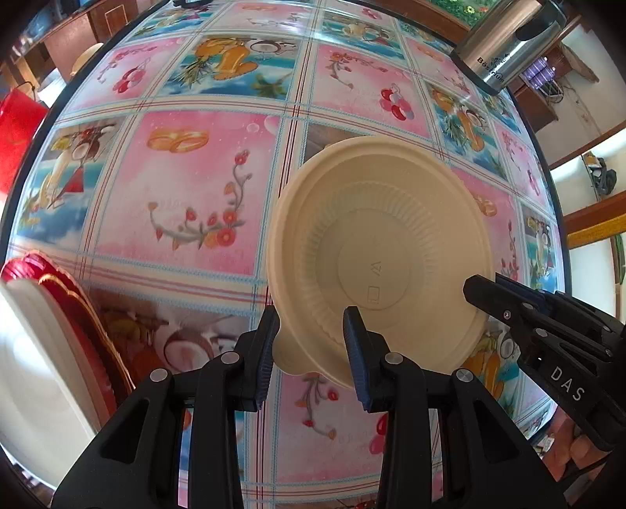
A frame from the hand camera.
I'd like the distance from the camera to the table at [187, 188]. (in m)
0.142 meters
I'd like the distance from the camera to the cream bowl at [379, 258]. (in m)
0.156 meters
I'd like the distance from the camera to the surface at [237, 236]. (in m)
0.143 meters
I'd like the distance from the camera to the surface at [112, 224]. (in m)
0.126 meters
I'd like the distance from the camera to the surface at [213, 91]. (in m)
0.160 meters
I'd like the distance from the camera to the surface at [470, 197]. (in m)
0.128 meters
